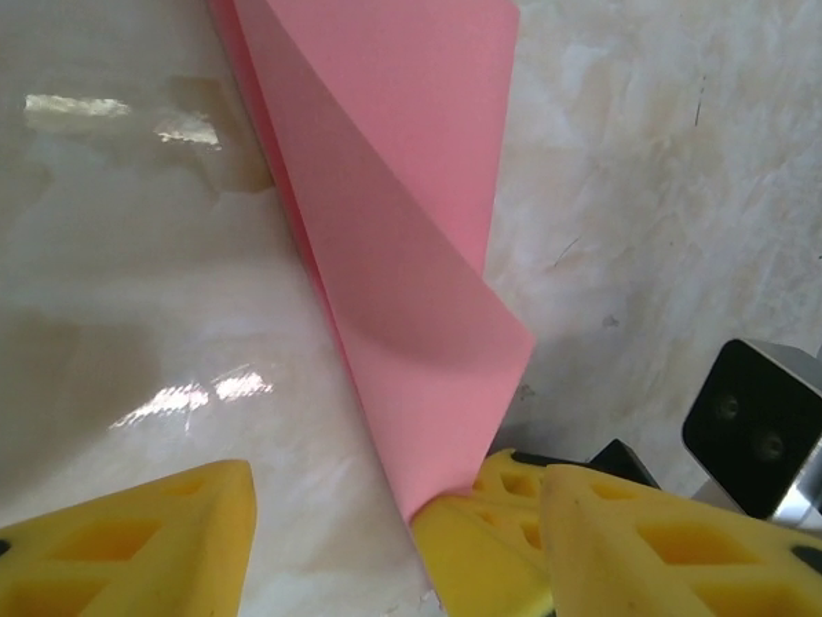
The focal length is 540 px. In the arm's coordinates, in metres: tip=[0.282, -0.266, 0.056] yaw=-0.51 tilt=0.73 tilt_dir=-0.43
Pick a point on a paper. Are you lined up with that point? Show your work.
Paper: pixel (373, 65)
Going straight down, the gripper lands at: (277, 390)
Error right in the picture ≈ 0.026 m
Error up in the picture ≈ 0.067 m
Picture right, in the arm's axes = (cos(yaw), sin(yaw)) = (cos(-0.51), sin(-0.51)) = (0.873, -0.488)
Picture up, in the arm's axes = (-sin(yaw), cos(yaw)) = (0.488, 0.873)
Move = error right · picture right + error up · picture up = 0.026 · (0.873, -0.488) + 0.067 · (0.488, 0.873) = (0.055, 0.046) m
Goal = tip + move = (0.282, -0.266) + (0.055, 0.046) = (0.337, -0.220) m
Distance to move = √(0.055² + 0.046²) = 0.072 m
Lined up (within 0.02 m)? 0.072 ≥ 0.02, so no
